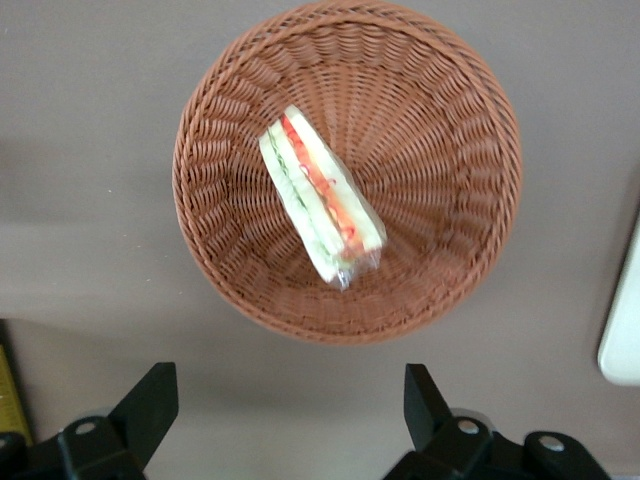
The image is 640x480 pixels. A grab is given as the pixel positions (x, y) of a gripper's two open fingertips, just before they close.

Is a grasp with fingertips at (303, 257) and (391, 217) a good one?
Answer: Yes

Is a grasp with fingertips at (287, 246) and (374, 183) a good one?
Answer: Yes

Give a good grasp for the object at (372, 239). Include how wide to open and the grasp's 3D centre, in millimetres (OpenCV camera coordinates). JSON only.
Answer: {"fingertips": [[281, 245], [374, 175]], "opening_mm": 87, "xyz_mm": [3, -25, 287]}

